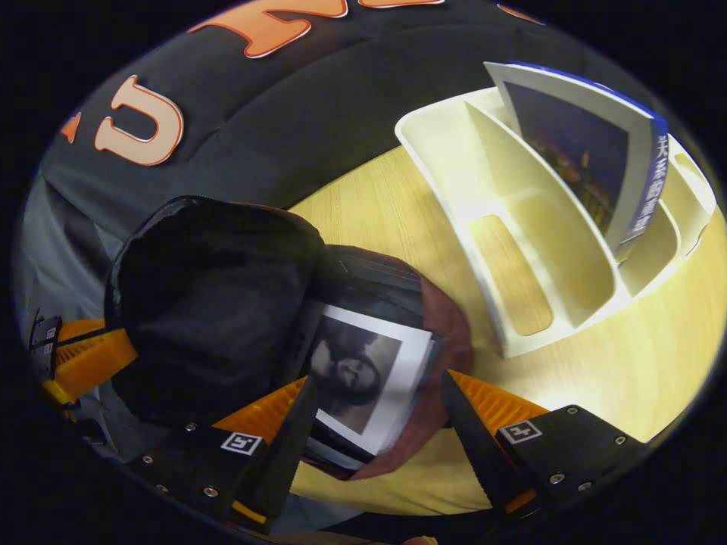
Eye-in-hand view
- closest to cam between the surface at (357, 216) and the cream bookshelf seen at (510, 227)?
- That would be the cream bookshelf seen at (510, 227).
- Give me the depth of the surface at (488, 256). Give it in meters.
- 0.277 m or so.
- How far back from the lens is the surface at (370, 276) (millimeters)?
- I'd say 277 mm.
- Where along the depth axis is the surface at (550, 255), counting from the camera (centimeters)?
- Close to 21.4 cm.
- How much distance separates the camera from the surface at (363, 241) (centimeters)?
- 40.9 cm or so.
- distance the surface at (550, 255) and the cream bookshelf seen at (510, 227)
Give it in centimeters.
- It comes to 7.7 cm.
